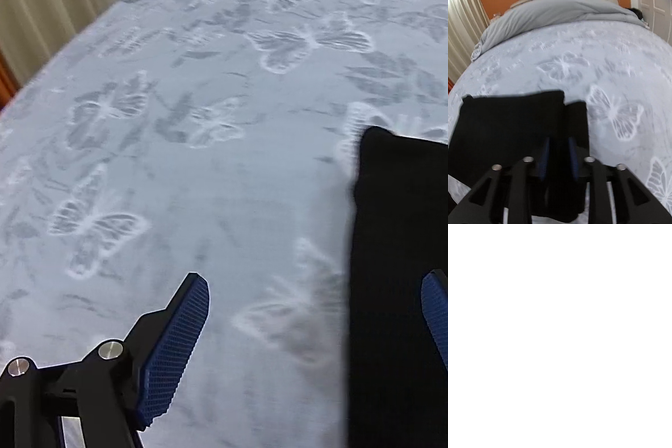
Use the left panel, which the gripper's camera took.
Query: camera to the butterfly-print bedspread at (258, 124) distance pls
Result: 0.305 m
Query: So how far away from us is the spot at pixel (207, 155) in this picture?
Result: 0.301 m
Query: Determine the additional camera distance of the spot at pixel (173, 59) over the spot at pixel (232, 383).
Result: 0.251 m
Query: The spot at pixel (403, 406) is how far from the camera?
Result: 0.133 m
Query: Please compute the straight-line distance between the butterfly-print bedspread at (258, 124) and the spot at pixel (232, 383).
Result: 0.215 m
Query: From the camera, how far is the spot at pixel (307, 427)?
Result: 0.162 m
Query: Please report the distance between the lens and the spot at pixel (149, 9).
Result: 0.636 m
